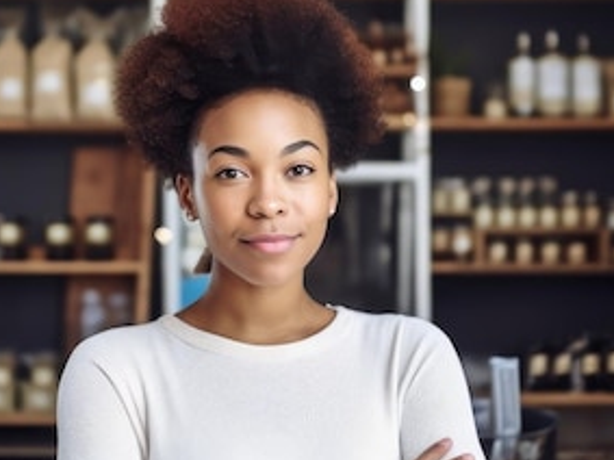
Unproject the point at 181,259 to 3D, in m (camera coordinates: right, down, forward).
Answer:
(-0.40, 0.09, 3.35)

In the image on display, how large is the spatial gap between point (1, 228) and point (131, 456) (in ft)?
7.74

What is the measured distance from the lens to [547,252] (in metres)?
3.49

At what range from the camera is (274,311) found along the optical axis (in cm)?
127

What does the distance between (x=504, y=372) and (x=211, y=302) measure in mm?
766

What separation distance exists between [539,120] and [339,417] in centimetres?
238

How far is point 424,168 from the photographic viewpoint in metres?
3.40

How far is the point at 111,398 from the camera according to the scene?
3.90 feet

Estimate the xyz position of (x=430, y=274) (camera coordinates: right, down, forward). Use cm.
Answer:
(40, 14, 351)

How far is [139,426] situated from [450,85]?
2.44m

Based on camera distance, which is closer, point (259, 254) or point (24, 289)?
point (259, 254)

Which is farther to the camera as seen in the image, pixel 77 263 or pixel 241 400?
pixel 77 263

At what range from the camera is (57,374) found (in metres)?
3.40

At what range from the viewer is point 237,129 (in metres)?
1.21

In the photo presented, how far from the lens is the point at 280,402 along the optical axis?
1.22 m

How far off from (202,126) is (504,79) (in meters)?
2.72

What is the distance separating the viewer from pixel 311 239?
1.23m

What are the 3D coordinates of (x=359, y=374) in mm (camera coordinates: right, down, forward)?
(60, 167, 1252)

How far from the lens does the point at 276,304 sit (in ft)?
4.17

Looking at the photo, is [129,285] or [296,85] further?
[129,285]

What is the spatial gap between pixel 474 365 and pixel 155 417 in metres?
2.55
